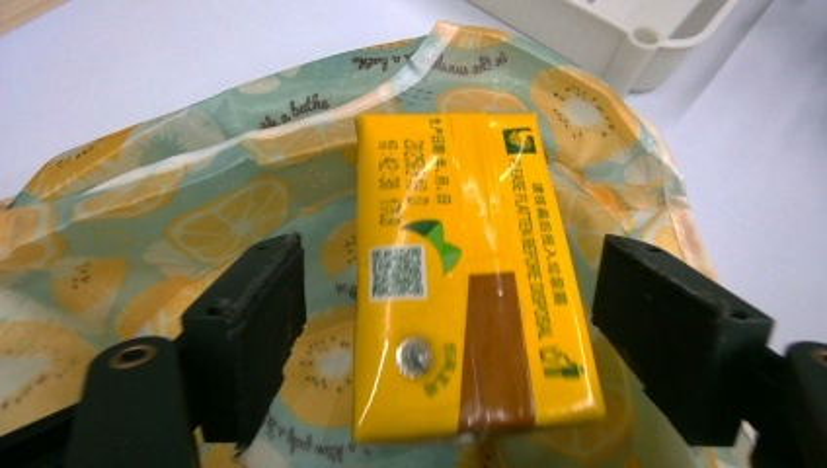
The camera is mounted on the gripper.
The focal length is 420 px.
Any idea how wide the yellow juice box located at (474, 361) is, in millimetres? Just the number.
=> 37
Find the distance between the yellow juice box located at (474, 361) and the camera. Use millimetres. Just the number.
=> 68
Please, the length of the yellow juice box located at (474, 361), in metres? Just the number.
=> 0.061
